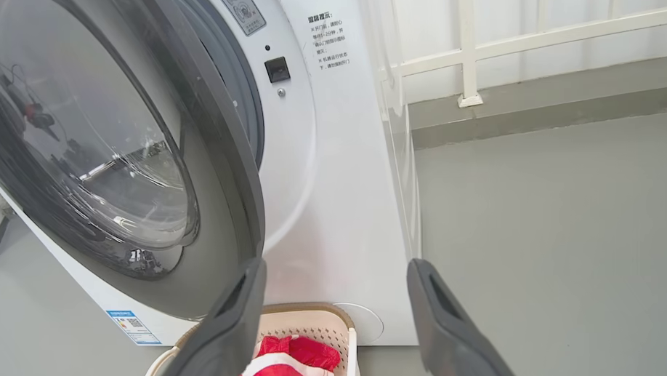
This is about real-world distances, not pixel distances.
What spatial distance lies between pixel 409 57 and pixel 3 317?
1437 mm

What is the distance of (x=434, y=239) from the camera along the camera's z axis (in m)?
0.763

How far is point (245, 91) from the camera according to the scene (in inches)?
14.86

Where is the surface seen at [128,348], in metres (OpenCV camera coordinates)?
(-0.434, 0.339, 0.717)

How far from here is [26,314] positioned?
945mm

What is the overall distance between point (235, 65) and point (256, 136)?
0.252 ft

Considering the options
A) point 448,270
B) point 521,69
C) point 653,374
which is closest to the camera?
point 653,374

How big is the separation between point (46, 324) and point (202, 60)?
1.028 m

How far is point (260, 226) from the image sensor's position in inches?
10.71

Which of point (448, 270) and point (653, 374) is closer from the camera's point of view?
point (653, 374)

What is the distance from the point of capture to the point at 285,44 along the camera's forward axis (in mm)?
348

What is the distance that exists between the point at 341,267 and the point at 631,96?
3.128ft

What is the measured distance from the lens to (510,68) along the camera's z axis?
117.2 centimetres

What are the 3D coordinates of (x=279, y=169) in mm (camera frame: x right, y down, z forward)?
(-64, -22, 424)

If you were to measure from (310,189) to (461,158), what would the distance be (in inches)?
27.87

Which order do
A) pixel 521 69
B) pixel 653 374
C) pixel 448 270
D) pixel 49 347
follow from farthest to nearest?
pixel 521 69, pixel 49 347, pixel 448 270, pixel 653 374

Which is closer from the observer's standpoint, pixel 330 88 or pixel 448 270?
pixel 330 88

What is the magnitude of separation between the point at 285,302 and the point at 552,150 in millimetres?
796

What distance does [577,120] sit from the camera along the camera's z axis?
995mm

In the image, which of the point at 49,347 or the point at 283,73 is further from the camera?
the point at 49,347

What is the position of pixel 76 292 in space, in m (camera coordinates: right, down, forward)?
(-0.726, 0.295, 0.961)

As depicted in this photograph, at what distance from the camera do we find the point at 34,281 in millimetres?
1088

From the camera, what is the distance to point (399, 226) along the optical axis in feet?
1.378
